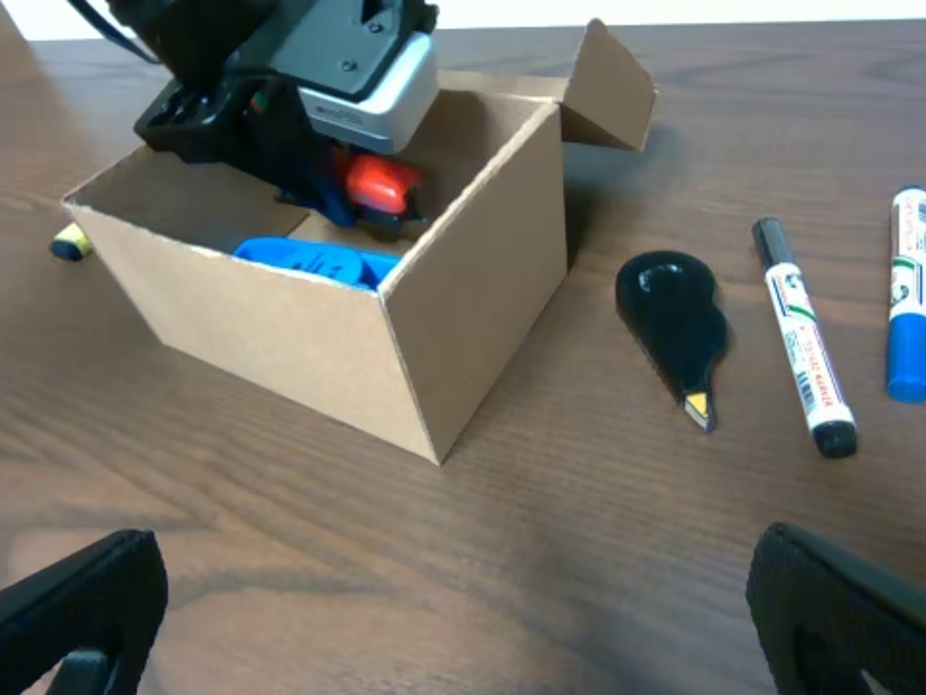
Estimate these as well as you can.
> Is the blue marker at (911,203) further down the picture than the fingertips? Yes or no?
No.
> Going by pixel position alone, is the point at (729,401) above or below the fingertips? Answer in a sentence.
The point at (729,401) appears above the fingertips in the 2D image.
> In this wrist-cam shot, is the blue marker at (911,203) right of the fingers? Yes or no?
yes
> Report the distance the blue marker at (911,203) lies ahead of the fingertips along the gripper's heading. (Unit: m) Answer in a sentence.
Projected onto the approach axis, the distance from the fingertips to the blue marker at (911,203) comes to 0.239 metres.
